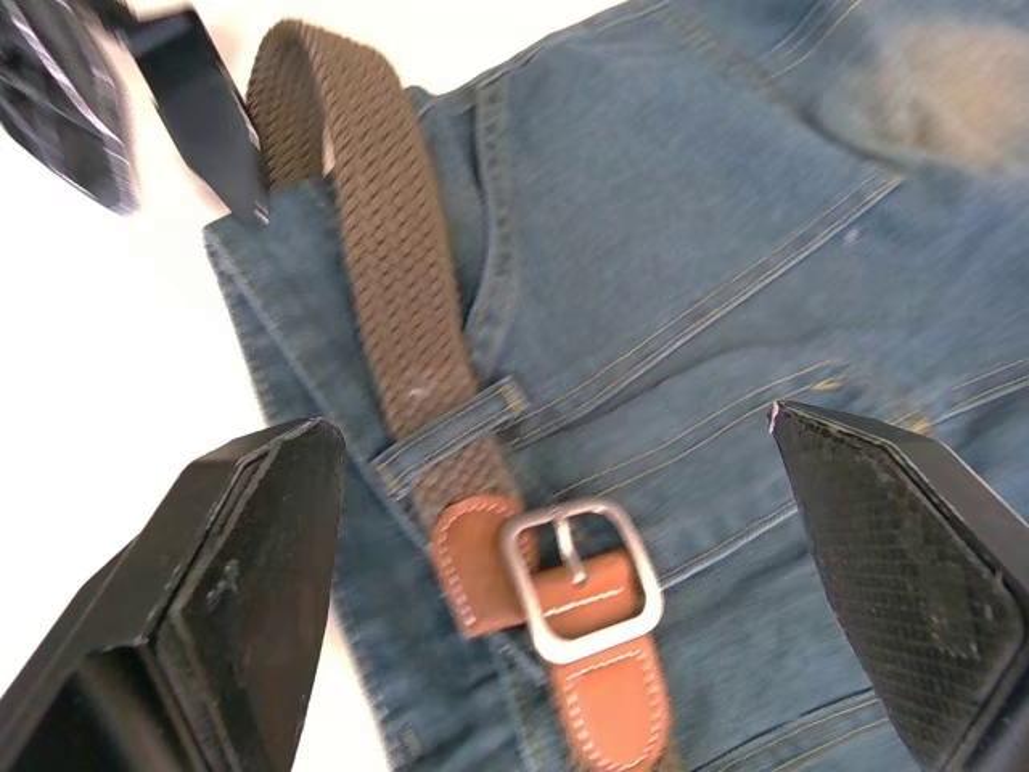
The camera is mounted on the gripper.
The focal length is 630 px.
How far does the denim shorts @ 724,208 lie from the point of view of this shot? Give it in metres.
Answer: roughly 0.236 m
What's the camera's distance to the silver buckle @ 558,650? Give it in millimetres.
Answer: roughly 145 mm
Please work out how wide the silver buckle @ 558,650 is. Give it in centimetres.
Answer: roughly 3.4 cm
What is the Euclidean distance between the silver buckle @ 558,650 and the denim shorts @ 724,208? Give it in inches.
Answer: roughly 6.7 in
